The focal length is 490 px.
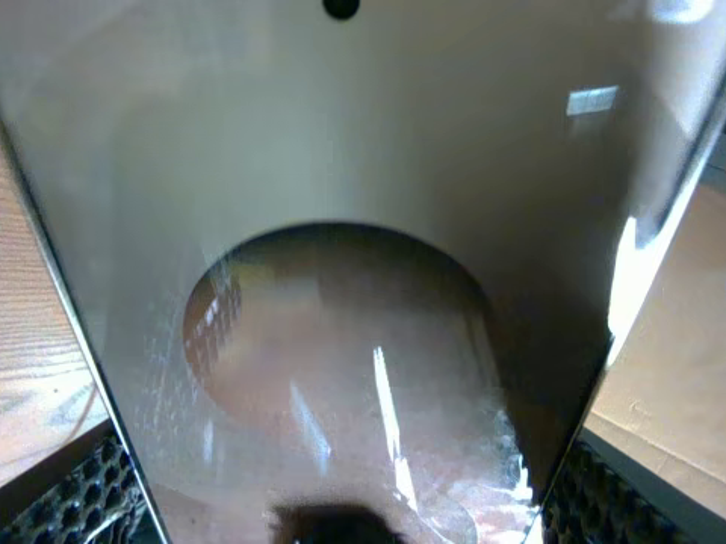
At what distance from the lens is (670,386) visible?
0.791 m

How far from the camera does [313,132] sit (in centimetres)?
6.7

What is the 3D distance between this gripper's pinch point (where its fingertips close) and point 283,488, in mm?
13

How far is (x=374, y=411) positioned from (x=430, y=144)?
0.048m

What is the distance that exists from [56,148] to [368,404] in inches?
2.49

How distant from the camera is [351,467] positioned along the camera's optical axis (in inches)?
3.68

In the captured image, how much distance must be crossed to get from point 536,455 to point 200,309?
64mm

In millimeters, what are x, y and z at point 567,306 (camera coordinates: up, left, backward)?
(-5, -31, -76)

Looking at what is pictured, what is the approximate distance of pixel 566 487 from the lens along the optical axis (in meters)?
0.081

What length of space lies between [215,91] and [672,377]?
2.973 ft

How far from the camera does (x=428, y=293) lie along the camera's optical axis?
0.077 metres

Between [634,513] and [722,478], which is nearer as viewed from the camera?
[634,513]

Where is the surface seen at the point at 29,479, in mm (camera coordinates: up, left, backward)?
(-29, 47, -66)

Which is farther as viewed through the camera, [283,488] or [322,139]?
[283,488]

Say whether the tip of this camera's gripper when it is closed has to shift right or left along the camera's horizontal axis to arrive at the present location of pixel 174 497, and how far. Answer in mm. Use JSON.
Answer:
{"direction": "left", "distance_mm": 32}

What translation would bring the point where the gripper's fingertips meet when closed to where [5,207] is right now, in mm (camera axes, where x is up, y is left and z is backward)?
(70, 195, -169)

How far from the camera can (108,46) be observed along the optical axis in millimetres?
61

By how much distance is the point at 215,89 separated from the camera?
64mm

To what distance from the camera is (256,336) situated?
0.266 ft

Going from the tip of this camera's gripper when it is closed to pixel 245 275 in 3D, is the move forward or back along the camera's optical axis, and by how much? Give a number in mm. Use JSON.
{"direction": "back", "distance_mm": 19}

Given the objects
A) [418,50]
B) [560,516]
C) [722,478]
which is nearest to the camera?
[418,50]

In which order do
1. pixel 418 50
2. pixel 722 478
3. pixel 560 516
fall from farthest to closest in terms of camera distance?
pixel 722 478 > pixel 560 516 > pixel 418 50

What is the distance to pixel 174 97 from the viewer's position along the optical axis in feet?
0.212

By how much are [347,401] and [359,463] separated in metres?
0.015

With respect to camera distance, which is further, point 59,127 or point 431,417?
point 431,417

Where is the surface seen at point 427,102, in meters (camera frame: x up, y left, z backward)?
(0.022, -0.008, -0.065)
